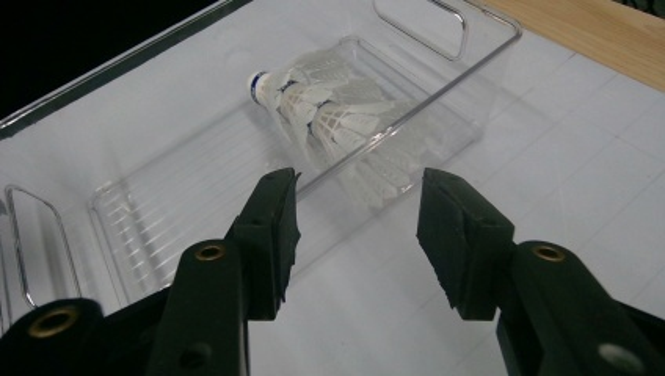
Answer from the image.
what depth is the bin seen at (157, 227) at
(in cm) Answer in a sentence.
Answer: The bin seen at (157, 227) sits 23.4 centimeters from the camera.
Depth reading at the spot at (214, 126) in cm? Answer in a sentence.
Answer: Seen from the camera, the spot at (214, 126) lies at a depth of 27.5 centimeters.
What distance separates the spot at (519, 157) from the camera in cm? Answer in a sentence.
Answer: The photo places the spot at (519, 157) at a depth of 21.5 centimeters.
